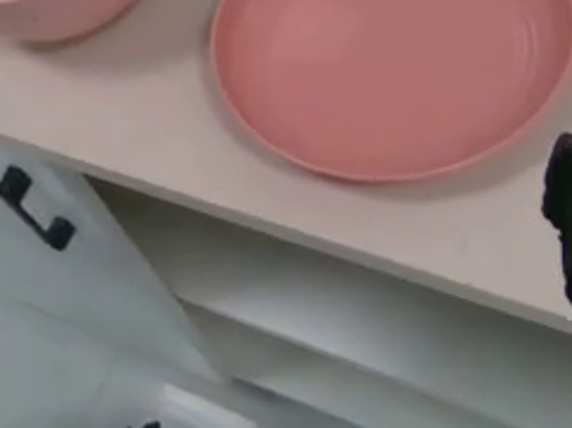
Under 700 mm from the camera, the point at (197, 417)?
(a) No
(b) Yes
a
Please tell me the depth of the point at (405, 96) as seen from the camera.
(a) 383 mm
(b) 776 mm
a
distance the point at (82, 139) and the point at (80, 159)
12 mm
Distance of the point at (82, 139) from the lens?
(a) 790 mm
(b) 398 mm
(c) 200 mm
b
